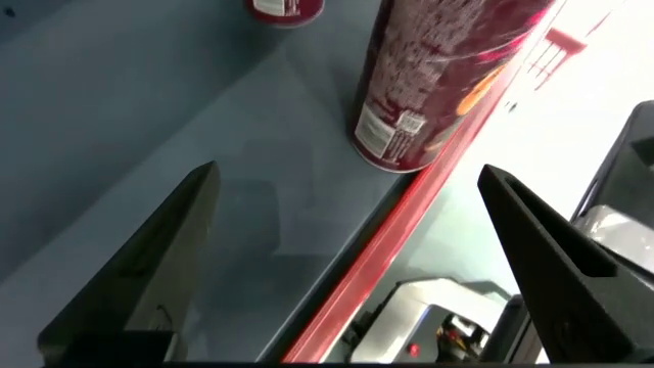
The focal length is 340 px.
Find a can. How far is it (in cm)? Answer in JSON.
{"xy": [444, 45], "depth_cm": 13.3}
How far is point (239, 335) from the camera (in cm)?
18.1
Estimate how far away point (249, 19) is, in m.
0.27
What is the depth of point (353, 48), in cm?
26.5
